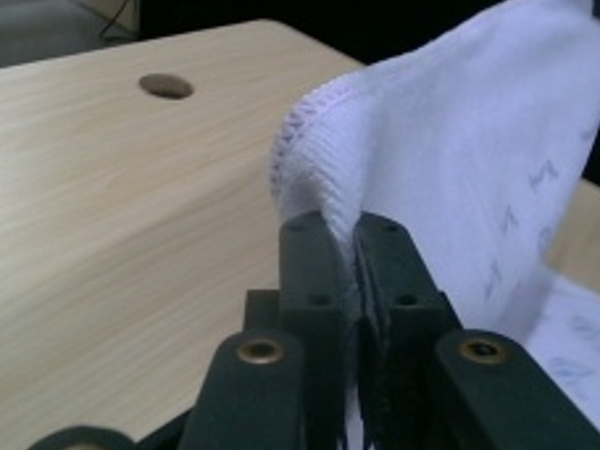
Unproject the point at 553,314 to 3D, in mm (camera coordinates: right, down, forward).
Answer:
(172, 61, 391)

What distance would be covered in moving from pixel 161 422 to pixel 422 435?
20.8 centimetres

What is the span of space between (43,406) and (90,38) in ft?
6.38

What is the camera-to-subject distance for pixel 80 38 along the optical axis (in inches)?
75.74

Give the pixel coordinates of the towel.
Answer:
(464, 156)

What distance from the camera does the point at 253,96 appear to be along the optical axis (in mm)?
539

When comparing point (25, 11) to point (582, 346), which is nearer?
point (582, 346)

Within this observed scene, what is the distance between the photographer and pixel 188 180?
40.8cm

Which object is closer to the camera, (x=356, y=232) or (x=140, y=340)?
(x=356, y=232)

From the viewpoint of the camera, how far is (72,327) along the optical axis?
11.29 inches

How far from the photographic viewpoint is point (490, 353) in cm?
7.2

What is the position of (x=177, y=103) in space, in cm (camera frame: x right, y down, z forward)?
(-10.6, -10.5, 49.0)

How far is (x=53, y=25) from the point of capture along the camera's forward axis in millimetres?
1927

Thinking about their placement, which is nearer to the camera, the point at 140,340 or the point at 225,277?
the point at 140,340

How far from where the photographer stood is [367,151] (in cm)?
13.4

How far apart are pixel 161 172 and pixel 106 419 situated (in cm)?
19.9

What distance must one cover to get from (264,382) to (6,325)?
0.842 feet

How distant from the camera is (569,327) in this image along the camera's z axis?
383 mm
